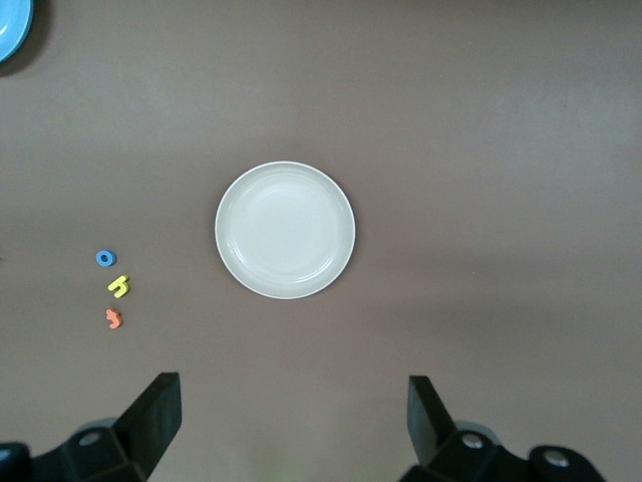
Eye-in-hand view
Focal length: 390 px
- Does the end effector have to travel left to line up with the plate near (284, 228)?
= yes
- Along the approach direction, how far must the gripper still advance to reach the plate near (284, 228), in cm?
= 41.4
